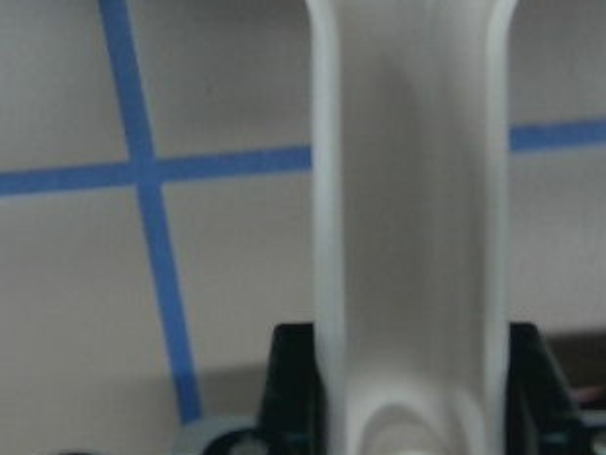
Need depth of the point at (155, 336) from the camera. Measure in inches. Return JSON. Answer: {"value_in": 14.7}
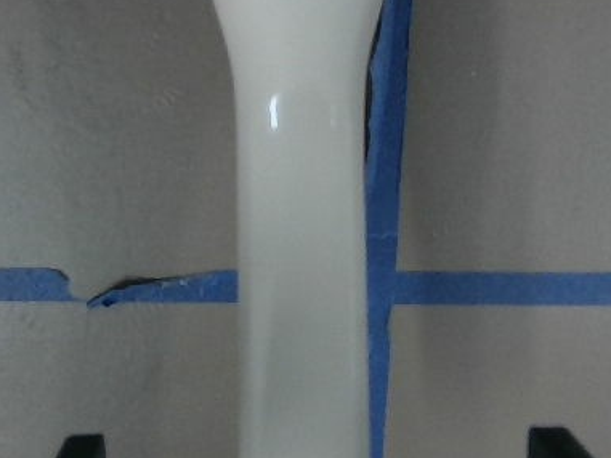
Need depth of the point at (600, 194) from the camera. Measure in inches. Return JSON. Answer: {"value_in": 7.9}
